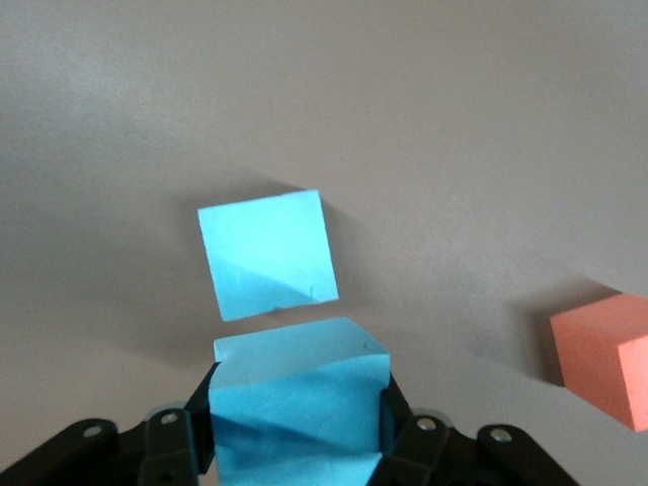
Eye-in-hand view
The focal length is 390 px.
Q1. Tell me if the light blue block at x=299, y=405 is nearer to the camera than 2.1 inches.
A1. no

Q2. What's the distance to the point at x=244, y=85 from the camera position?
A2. around 9.7 inches

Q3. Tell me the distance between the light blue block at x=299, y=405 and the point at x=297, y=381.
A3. around 0.3 inches

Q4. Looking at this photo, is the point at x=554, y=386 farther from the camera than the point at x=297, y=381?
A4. yes

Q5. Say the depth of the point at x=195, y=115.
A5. around 9.6 inches

